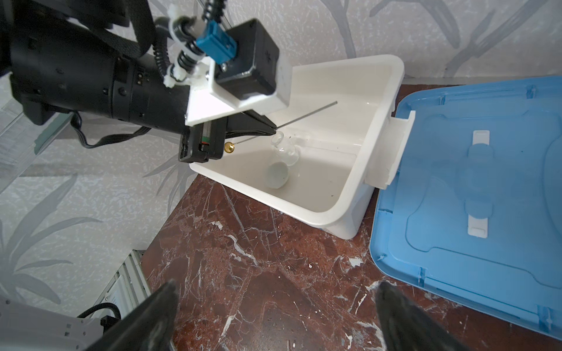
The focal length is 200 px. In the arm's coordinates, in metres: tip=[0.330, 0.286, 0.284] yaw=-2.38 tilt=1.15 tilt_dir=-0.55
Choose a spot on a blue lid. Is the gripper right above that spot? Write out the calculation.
Blue lid: pixel (471, 182)
Where the gripper would land: (363, 313)
Offset right in the picture ≈ 0.192 m
Offset up in the picture ≈ 0.149 m
Picture right, in the arm's axes = (cos(yaw), sin(yaw)) = (cos(-2.38), sin(-2.38)) = (-0.724, -0.690)
Picture up, in the arm's axes = (-sin(yaw), cos(yaw)) = (0.690, -0.724)
Move = offset right × picture right + offset up × picture up = 0.192 × (-0.724, -0.690) + 0.149 × (0.690, -0.724) = (-0.036, -0.240) m
Target = tip + move = (0.330, 0.286) + (-0.036, -0.240) = (0.294, 0.046) m
Length of the move = √((-0.036)² + (-0.240)²) = 0.243 m
Lined up (within 0.02 m)? 0.243 ≥ 0.02, so no
